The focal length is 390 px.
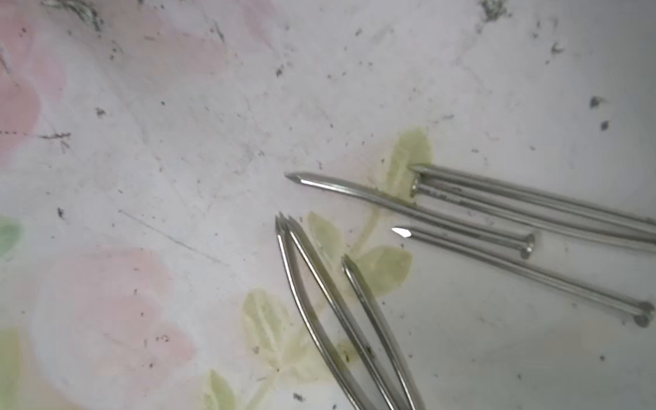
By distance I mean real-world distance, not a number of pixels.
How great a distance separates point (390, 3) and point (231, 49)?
0.160 feet

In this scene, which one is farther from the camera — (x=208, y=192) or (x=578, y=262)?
(x=208, y=192)

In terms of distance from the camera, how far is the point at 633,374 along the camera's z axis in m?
0.110

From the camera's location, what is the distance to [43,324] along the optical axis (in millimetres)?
147

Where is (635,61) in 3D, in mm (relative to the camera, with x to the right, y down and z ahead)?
(83, -36, 103)

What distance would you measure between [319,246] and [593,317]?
0.085m

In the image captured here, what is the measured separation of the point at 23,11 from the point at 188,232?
0.084 m

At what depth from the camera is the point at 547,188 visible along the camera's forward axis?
11.0cm

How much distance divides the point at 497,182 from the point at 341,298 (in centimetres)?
5.8

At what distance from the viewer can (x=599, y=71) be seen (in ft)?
0.345

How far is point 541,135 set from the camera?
10.9 centimetres

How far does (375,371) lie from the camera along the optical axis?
12.3 cm

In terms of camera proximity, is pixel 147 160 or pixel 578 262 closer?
pixel 578 262

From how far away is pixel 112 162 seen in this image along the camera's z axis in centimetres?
13.6

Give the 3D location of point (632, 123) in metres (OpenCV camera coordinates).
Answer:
(0.084, -0.021, 0.105)

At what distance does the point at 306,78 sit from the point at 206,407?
0.109 m

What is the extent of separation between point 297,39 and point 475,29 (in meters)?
0.051

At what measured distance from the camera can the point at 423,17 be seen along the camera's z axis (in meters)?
0.113

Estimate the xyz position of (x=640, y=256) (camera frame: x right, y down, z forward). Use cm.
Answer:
(9.0, 1.4, 10.7)

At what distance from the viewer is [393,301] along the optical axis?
12.1 cm
